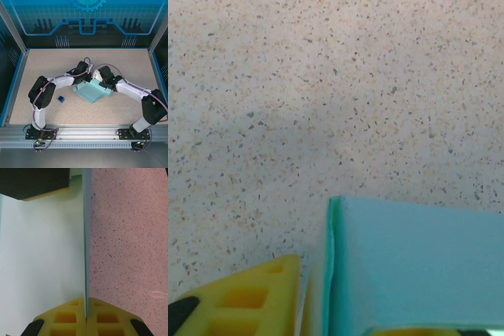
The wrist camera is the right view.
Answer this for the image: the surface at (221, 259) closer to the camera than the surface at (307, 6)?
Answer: yes
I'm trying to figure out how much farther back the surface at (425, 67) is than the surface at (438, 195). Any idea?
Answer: approx. 3.6 centimeters
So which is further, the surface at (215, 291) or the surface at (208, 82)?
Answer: the surface at (208, 82)
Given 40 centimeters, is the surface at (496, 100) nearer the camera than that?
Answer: yes
